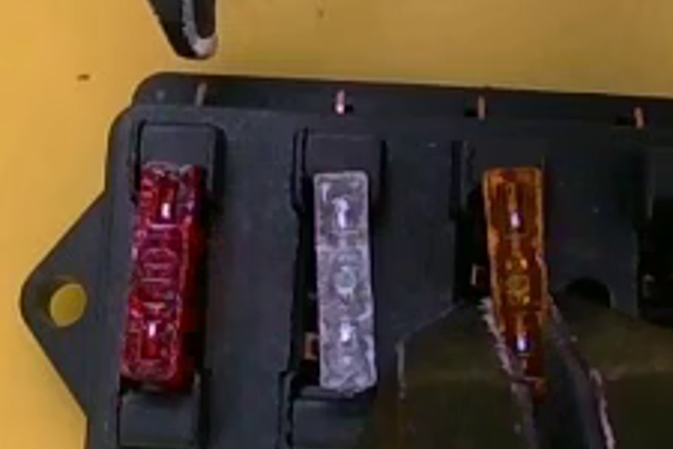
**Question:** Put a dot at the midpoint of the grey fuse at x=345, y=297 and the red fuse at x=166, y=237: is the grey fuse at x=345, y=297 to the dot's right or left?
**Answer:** right

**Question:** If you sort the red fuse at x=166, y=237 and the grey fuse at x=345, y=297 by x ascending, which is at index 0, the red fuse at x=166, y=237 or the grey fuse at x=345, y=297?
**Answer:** the red fuse

